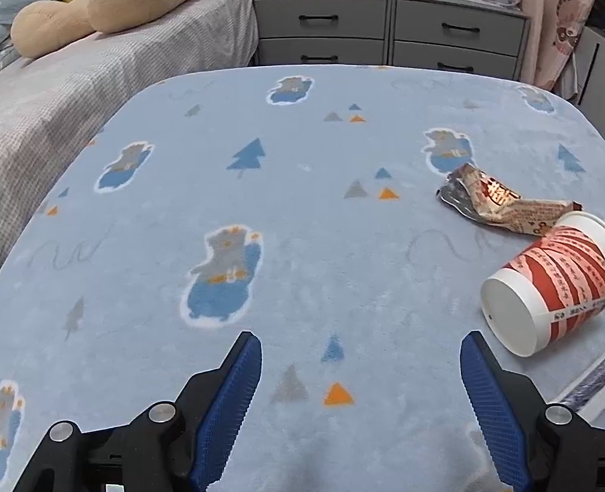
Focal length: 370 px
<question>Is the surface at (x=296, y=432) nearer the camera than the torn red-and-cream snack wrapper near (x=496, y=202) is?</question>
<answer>yes</answer>
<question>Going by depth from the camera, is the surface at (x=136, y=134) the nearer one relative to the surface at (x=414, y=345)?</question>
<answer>no</answer>
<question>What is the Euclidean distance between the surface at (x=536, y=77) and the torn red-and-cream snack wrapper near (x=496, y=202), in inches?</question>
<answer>48.1 in</answer>
